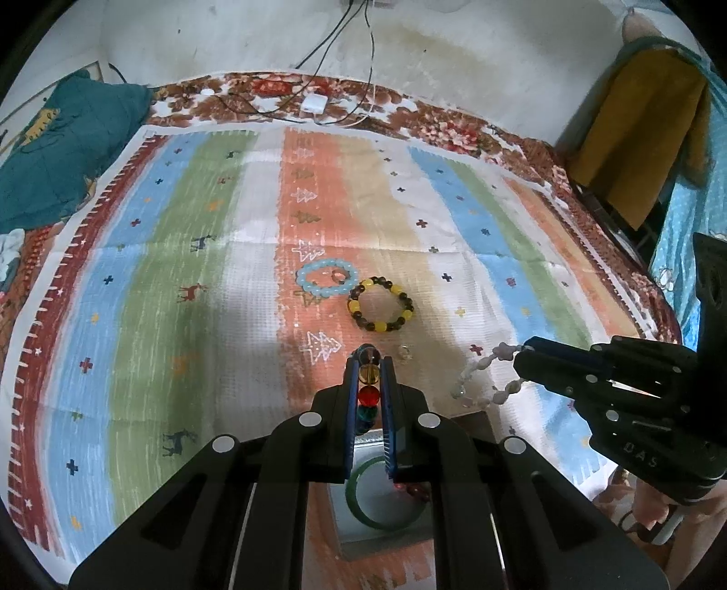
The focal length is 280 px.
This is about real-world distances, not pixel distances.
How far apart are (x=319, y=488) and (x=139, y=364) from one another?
20.8cm

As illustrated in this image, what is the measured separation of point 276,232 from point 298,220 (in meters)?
0.042

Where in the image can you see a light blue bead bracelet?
[325, 279]

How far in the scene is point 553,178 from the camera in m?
0.921

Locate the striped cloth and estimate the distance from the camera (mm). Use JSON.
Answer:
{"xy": [182, 227], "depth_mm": 318}

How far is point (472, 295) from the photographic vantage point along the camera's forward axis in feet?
1.271

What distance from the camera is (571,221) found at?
0.807 m

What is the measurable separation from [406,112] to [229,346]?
35.16 inches

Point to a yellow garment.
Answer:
(636, 132)

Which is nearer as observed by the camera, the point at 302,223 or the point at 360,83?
the point at 302,223

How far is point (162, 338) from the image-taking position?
0.228 m

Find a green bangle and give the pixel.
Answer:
(364, 504)

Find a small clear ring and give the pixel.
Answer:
(405, 353)

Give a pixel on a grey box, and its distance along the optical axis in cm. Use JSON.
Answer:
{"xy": [386, 536], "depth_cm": 17.7}

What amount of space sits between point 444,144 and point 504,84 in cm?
51.5

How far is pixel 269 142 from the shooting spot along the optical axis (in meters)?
0.504

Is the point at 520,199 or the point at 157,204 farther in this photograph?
the point at 520,199

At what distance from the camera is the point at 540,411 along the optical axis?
29.1 cm

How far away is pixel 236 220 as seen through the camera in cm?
35.0

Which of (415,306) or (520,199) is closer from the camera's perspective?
(415,306)

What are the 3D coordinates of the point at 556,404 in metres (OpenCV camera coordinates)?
(0.261, 0.145, 0.303)

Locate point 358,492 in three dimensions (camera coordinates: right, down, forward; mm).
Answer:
(-9, 164, 197)

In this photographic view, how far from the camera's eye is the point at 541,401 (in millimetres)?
301
